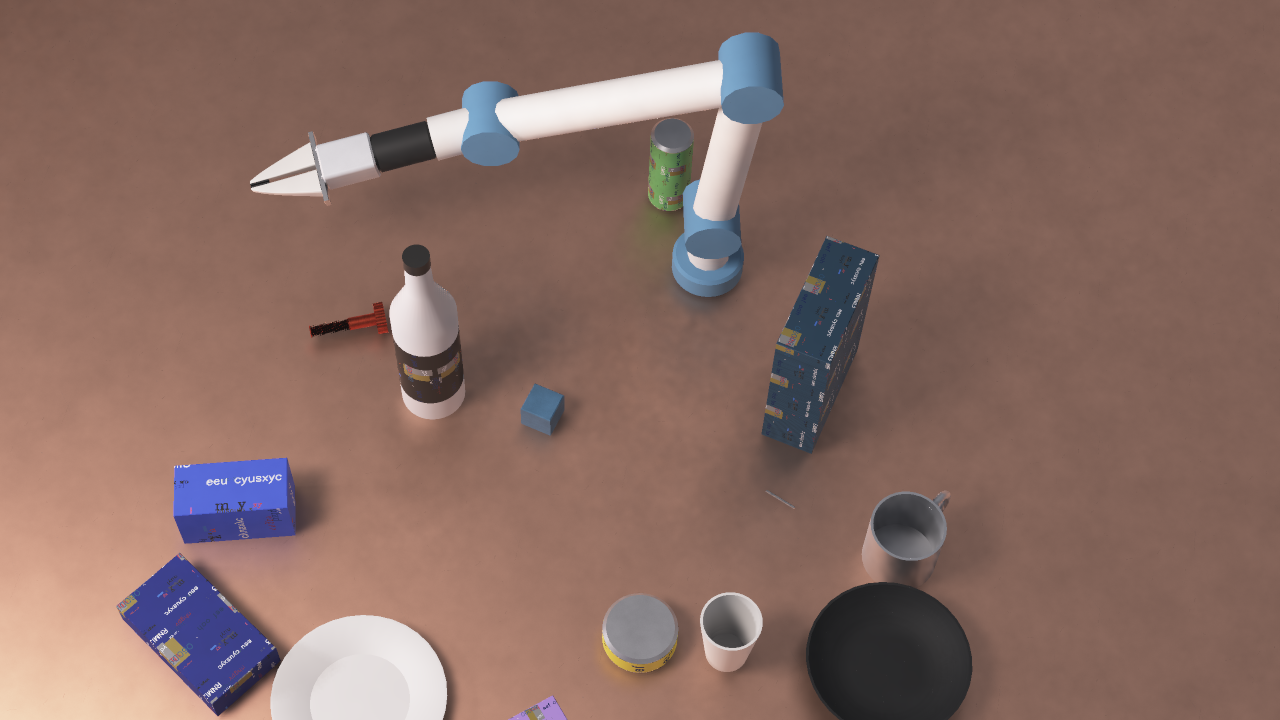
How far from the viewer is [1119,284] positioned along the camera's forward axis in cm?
254.6

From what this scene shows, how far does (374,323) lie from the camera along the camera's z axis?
8.092ft

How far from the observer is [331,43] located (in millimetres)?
2706

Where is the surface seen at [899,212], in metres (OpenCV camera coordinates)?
(0.332, -0.188, 2.592)

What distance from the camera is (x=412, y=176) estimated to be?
2.602 m

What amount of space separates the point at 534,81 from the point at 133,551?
81.6 centimetres

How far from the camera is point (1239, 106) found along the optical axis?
2690 millimetres

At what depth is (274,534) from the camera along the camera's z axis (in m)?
2.338

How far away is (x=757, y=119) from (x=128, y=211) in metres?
0.853

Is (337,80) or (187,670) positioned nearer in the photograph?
(187,670)

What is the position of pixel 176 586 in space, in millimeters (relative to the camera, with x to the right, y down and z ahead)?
(-518, 253, 2269)

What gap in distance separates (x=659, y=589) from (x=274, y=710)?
45.1 cm

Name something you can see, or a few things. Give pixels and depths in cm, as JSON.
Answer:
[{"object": "bowl", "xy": [888, 655], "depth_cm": 228.6}, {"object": "can", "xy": [640, 632], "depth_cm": 226.0}]

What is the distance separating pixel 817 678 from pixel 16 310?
1.074 m

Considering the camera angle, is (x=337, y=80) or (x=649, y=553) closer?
(x=649, y=553)

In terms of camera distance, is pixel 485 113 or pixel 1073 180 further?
pixel 1073 180

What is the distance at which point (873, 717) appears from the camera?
224.4 centimetres

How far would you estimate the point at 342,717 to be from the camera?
2.234m
